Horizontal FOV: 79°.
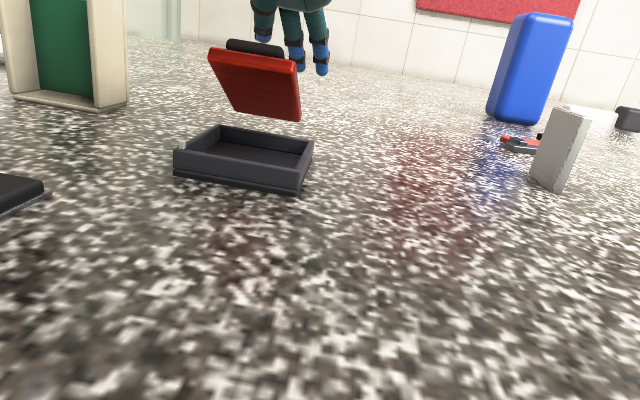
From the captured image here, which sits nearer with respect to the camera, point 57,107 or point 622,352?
point 622,352

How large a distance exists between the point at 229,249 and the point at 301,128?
0.963 ft

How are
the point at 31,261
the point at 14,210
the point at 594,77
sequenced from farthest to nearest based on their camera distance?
the point at 594,77, the point at 14,210, the point at 31,261

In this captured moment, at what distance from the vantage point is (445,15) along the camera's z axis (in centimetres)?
154.9

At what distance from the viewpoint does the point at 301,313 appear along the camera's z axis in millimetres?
163

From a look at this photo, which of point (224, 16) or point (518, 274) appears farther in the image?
point (224, 16)

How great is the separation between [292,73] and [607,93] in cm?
182.3

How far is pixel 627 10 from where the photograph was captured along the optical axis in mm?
1481

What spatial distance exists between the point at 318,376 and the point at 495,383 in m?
0.07

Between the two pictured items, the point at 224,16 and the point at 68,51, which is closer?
the point at 68,51

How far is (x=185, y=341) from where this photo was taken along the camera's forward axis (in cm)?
14.0

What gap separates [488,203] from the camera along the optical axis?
32.4 centimetres

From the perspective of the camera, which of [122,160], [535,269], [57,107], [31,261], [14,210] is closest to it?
[31,261]

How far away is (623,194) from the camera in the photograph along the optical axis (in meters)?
0.41

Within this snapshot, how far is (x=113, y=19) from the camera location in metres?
0.38

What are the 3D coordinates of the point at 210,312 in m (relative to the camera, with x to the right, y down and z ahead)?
(-0.043, 0.045, 0.155)

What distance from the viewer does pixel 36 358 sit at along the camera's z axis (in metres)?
0.12

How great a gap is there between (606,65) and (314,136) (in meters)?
1.66

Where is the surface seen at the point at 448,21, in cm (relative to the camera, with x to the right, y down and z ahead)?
(51.1, -70.9, 155.6)

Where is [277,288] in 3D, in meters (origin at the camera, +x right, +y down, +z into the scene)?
(-0.019, 0.040, 0.176)

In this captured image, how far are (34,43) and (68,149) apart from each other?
0.20 meters

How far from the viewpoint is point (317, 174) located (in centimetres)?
32.6

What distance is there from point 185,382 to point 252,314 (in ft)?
0.13
